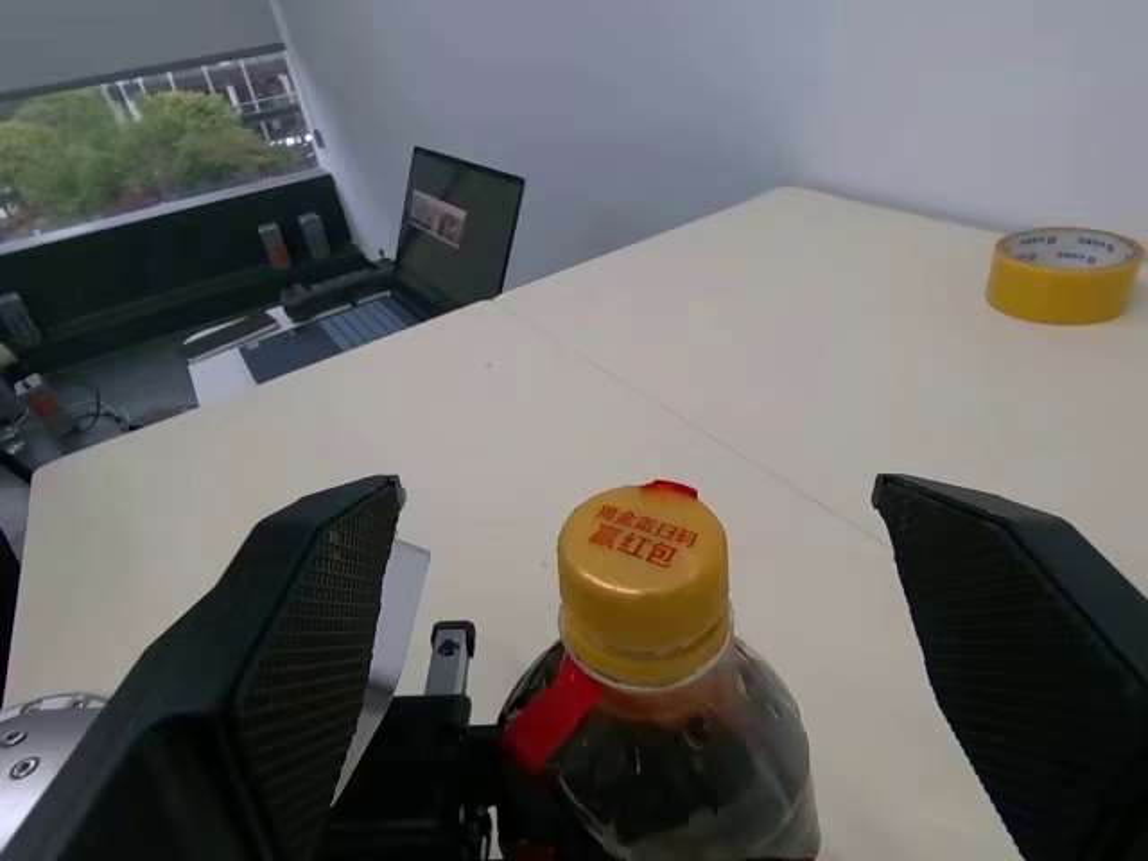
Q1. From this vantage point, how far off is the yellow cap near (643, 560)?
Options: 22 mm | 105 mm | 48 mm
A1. 105 mm

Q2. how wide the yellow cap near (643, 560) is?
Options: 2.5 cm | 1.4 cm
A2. 2.5 cm

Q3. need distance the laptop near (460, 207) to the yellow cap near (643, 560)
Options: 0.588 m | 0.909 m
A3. 0.909 m

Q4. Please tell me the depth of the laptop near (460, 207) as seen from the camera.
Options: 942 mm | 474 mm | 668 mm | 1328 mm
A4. 942 mm

